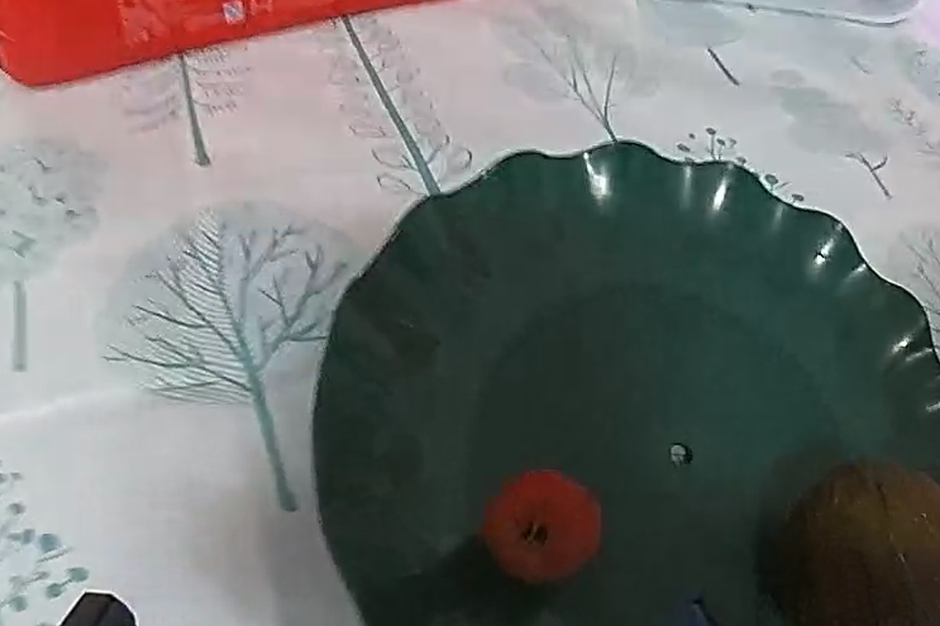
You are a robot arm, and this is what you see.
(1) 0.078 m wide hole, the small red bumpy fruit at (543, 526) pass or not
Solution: Yes
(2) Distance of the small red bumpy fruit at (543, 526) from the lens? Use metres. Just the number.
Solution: 0.207
